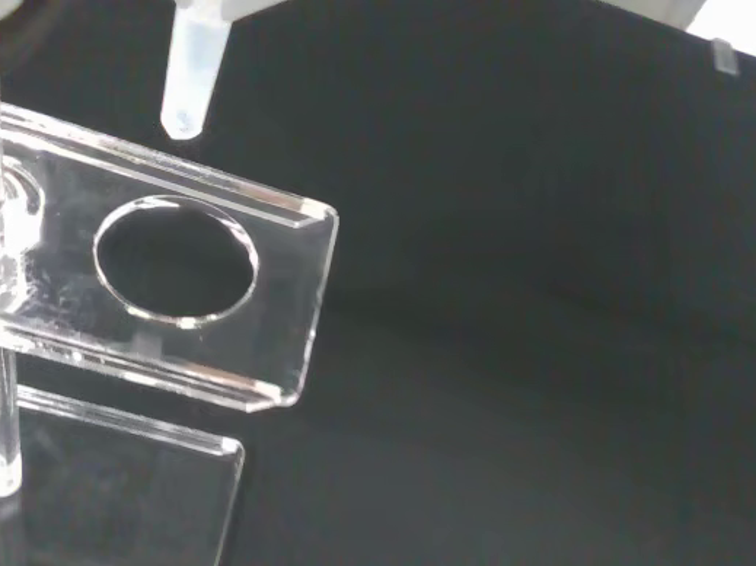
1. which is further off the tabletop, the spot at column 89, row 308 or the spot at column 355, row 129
the spot at column 89, row 308
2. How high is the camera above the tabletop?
roughly 0.390 m
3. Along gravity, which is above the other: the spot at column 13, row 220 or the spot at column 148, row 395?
the spot at column 13, row 220
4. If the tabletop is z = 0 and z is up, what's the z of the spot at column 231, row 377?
roughly 0.185 m
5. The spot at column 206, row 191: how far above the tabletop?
roughly 0.191 m
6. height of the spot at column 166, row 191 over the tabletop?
roughly 0.190 m
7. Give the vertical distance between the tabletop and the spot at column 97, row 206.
roughly 0.189 m
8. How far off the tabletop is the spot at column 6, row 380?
roughly 0.098 m
